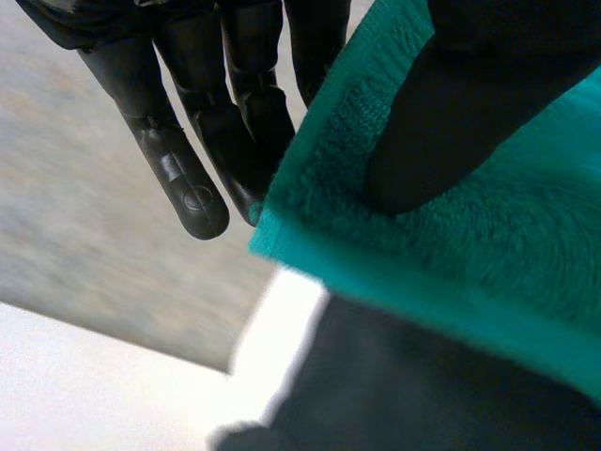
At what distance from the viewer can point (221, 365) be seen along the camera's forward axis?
0.64m

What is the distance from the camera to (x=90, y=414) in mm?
481

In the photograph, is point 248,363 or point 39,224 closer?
point 39,224

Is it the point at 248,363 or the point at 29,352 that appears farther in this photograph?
the point at 248,363

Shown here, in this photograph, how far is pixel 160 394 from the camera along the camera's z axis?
0.54 m

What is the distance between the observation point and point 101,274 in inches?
21.89

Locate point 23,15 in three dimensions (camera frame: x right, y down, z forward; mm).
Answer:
(-352, -269, 463)

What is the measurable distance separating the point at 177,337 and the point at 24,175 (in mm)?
327

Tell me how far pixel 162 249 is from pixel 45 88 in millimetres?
266

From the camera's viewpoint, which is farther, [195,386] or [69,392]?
[195,386]

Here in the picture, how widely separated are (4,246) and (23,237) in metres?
0.03

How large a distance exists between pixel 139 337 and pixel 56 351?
116 millimetres

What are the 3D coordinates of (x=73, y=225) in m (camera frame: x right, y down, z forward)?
(-0.330, -0.004, 0.531)

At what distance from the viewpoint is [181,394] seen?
55.6 centimetres

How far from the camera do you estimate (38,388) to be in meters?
0.47

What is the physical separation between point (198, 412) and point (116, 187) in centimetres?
35.6

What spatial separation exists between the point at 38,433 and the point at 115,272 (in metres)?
0.22

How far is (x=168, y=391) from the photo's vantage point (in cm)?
54.9

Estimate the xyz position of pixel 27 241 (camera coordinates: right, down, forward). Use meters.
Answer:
(-0.389, 0.018, 0.519)

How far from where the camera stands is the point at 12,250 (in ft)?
1.69

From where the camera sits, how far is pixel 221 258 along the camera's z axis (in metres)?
0.60
